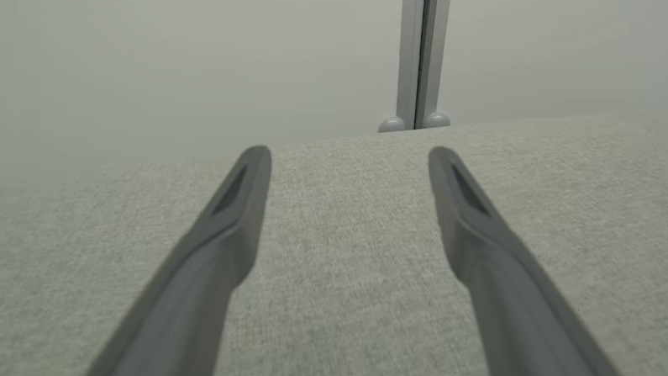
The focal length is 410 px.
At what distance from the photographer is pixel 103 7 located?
0.45m

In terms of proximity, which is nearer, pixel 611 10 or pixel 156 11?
pixel 156 11

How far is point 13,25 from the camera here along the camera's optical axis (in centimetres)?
44.7

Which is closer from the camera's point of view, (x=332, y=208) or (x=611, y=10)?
(x=332, y=208)

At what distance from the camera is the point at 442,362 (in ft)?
0.43

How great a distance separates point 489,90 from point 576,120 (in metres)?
0.31

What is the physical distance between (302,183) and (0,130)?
1.592 ft

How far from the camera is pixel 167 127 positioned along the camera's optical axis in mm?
539

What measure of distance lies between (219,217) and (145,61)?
479mm

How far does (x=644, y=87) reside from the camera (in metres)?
0.62

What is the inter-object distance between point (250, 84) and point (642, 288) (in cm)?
46.7

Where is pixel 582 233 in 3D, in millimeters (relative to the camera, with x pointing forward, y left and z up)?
(176, -109, -20)

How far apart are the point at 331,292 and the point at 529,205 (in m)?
0.11

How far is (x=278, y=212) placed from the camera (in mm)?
202

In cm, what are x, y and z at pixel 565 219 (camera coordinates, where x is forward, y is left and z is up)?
(18.5, -10.7, -1.5)

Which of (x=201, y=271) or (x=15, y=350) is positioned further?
(x=15, y=350)

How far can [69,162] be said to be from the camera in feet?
1.78

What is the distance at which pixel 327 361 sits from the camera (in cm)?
13.3

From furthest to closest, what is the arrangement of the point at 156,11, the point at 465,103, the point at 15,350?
the point at 465,103 → the point at 156,11 → the point at 15,350

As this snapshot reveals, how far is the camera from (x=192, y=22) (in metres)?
0.47

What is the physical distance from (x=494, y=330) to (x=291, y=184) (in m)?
0.17

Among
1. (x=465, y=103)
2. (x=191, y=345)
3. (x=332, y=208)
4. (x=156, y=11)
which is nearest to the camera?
(x=191, y=345)

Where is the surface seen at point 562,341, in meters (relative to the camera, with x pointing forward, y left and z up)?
(0.058, -0.032, -0.021)
